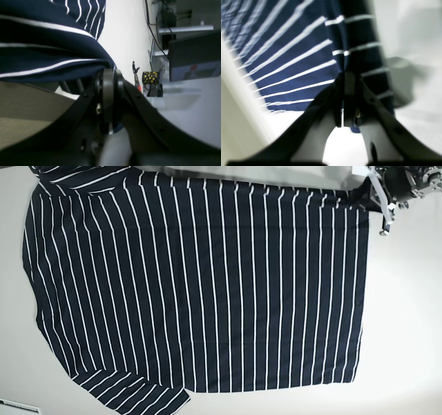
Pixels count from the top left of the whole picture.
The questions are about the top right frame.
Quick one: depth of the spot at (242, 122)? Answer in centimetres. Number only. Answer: 54.5
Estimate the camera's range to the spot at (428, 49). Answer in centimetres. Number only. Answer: 11.3
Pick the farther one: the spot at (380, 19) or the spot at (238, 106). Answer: spot at (238, 106)
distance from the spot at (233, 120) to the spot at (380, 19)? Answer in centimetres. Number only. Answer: 62.2
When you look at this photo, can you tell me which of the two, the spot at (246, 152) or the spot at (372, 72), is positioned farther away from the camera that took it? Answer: spot at (246, 152)
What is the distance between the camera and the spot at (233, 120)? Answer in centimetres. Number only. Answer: 52.6
